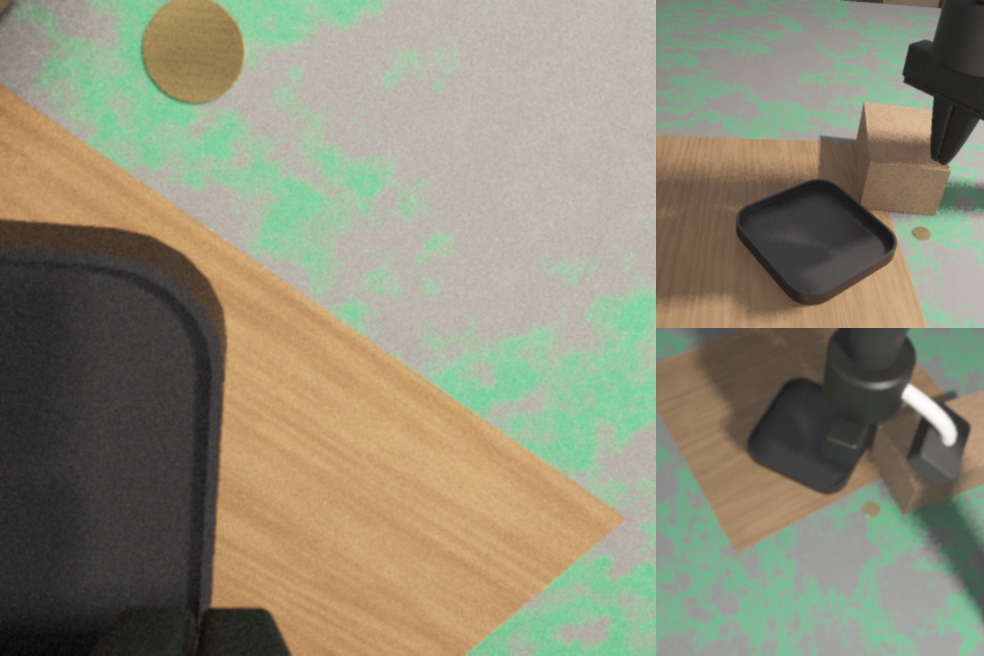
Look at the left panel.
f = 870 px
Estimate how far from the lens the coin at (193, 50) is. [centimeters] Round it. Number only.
19
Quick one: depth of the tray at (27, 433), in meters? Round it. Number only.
0.23
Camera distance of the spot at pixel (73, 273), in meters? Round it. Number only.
0.21
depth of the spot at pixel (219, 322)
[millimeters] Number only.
211
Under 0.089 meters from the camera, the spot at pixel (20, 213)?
no
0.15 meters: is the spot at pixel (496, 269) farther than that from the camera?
yes
